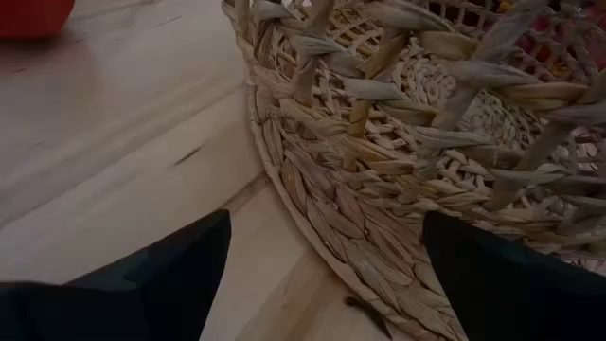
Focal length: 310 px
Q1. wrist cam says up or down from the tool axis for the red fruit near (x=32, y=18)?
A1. Up

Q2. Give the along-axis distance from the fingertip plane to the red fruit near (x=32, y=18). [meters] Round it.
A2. 0.11 meters

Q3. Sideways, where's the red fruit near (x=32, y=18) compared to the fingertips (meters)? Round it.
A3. Left by 0.18 meters

